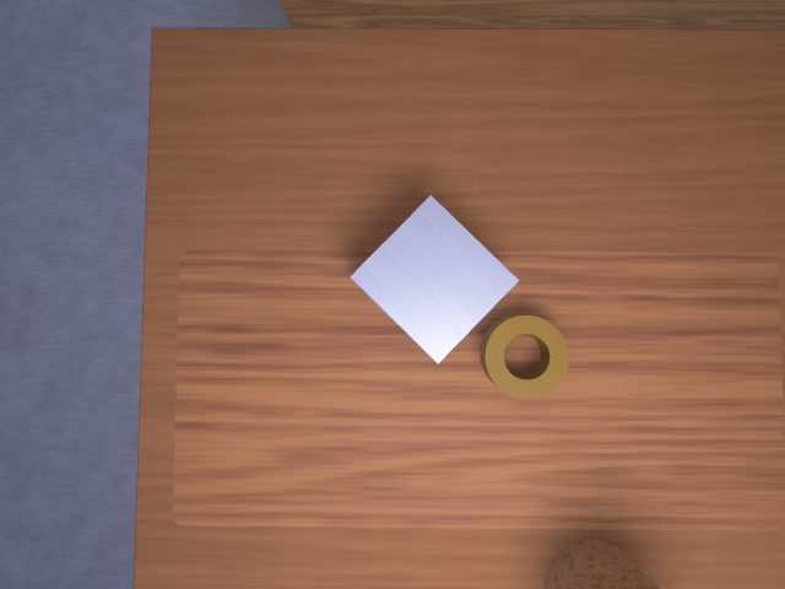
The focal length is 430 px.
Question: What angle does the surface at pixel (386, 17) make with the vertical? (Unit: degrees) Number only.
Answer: 0

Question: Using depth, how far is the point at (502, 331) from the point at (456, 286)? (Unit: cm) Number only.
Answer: 5.4

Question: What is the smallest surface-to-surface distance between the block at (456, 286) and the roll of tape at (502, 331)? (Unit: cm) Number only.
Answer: 1.6

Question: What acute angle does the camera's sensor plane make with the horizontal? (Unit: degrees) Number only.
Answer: 3

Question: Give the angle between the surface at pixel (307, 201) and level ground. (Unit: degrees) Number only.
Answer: 0

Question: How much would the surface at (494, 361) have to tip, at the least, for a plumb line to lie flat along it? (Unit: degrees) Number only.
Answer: 90

